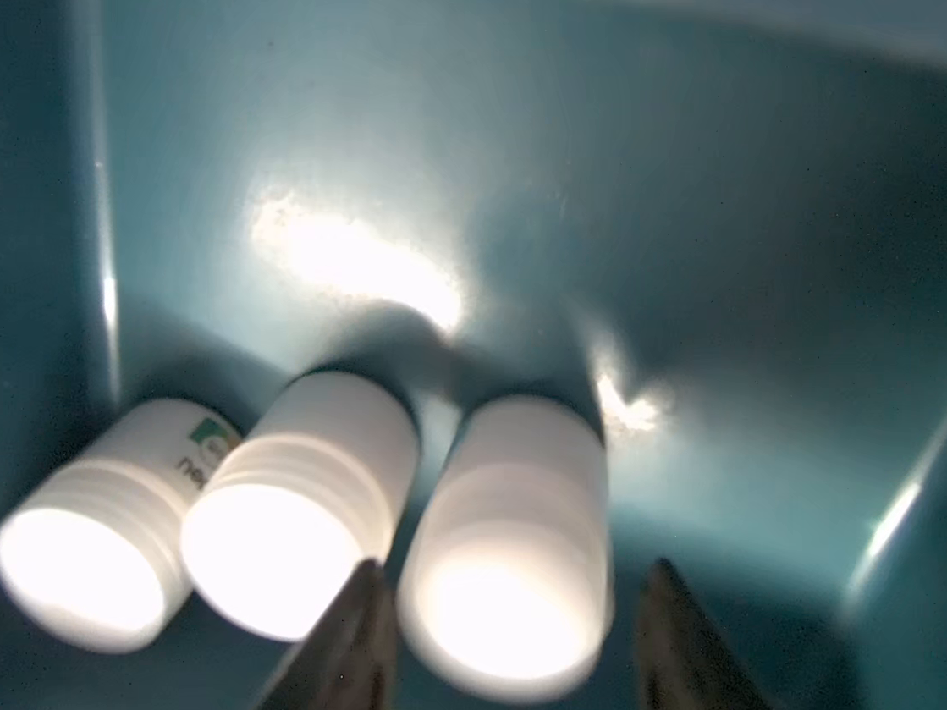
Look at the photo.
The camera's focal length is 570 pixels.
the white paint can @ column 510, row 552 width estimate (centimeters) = 3.4
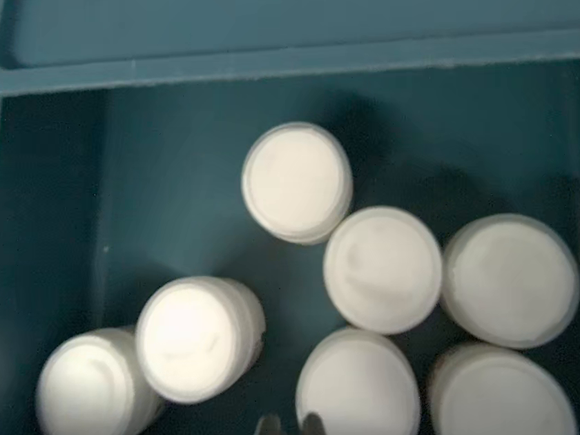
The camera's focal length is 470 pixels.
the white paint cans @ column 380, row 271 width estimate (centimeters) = 3.3
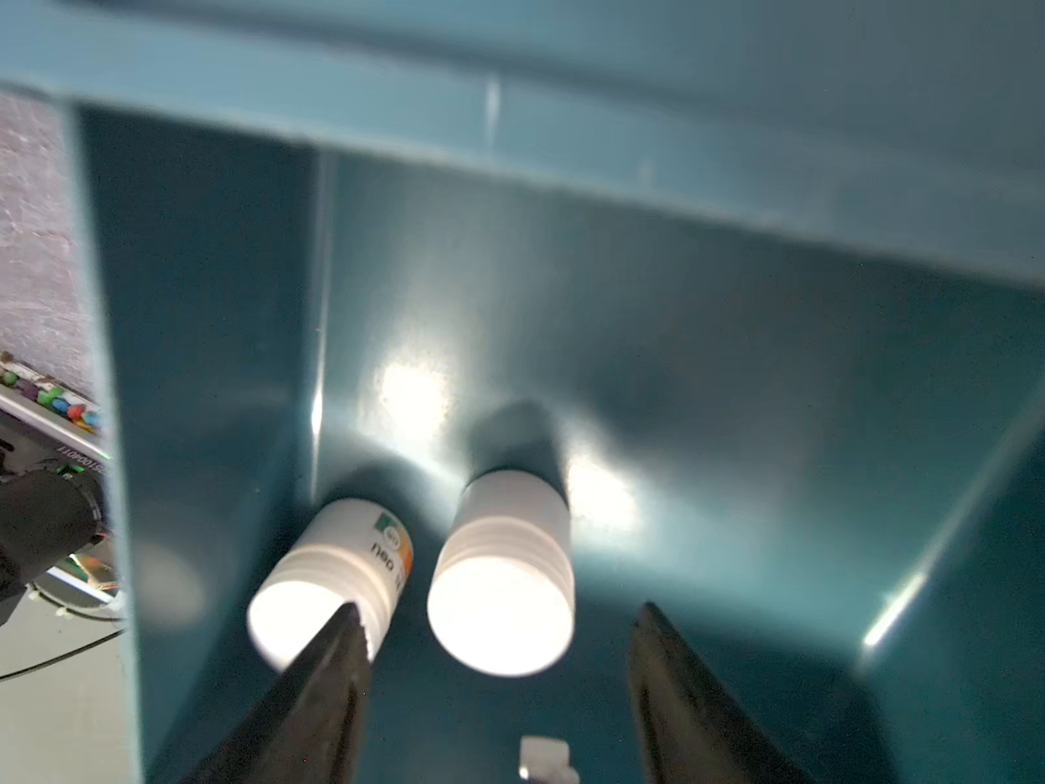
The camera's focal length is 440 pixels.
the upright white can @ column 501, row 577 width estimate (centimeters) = 3.4
